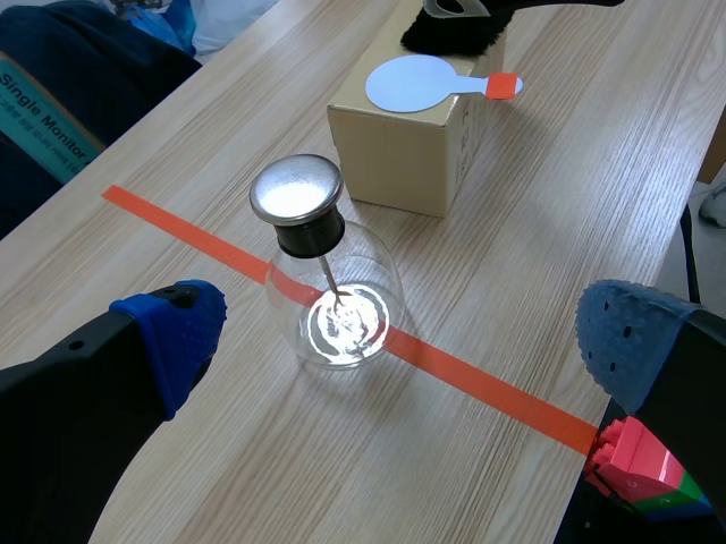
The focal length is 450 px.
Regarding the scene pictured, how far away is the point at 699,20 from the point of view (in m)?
0.472

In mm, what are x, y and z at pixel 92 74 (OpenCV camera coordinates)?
(-342, -259, 550)

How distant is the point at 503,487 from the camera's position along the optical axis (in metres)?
0.278

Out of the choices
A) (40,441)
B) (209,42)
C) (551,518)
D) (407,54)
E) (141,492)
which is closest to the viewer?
(40,441)

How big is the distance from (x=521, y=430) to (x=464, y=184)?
0.733 feet

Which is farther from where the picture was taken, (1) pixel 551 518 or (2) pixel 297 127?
(2) pixel 297 127

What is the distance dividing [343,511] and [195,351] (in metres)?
0.234

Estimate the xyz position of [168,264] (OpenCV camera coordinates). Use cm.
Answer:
(-18.9, -1.6, 42.3)

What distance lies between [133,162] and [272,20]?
0.295 metres

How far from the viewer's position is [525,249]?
364mm

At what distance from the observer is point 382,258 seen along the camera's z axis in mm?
296

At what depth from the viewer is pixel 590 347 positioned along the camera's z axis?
4.21 inches

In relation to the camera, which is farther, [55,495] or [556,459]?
[556,459]

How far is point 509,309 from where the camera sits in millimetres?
339

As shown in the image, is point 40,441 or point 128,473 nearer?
point 40,441

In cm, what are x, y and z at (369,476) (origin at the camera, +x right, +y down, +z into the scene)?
(0.2, 13.0, 29.5)

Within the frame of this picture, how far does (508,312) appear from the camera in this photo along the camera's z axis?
33.8 cm

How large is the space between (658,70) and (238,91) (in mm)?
467

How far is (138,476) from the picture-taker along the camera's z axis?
321mm

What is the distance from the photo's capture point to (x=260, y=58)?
58.6 cm

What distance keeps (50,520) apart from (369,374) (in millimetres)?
276

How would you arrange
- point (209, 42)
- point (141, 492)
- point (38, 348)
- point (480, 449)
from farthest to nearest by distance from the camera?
point (209, 42), point (38, 348), point (141, 492), point (480, 449)

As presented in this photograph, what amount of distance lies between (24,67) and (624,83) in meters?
0.652
